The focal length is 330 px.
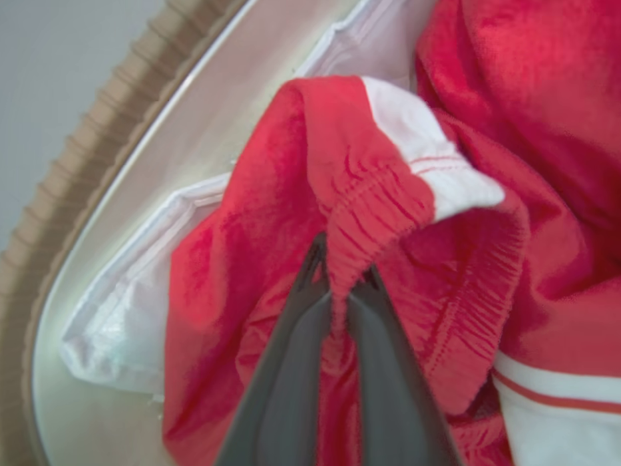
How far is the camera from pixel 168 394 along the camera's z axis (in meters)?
0.118

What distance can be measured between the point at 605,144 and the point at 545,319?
0.176ft

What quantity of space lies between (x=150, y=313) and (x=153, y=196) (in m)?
0.041

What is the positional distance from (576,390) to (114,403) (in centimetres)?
14.5

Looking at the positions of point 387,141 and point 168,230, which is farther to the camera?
point 168,230

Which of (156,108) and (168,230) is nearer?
(156,108)

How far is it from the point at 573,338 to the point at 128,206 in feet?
0.447

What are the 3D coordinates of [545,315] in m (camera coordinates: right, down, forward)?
(0.069, 0.025, 0.091)

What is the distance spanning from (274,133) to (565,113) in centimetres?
8.7

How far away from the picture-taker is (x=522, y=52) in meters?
0.089

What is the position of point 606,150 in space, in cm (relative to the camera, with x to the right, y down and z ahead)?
(8.5, -2.4, 8.5)

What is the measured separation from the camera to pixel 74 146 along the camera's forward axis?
3.03 inches

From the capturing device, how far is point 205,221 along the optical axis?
0.365 ft

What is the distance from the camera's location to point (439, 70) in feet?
0.357

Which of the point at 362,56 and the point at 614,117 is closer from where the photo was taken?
the point at 614,117

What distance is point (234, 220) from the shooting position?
0.107 metres

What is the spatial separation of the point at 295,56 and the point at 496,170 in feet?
0.249

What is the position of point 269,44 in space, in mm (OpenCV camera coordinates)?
(-13, -58, 98)

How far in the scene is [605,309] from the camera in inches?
3.41

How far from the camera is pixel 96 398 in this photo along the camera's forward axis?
104 millimetres

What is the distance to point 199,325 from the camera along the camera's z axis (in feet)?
0.367
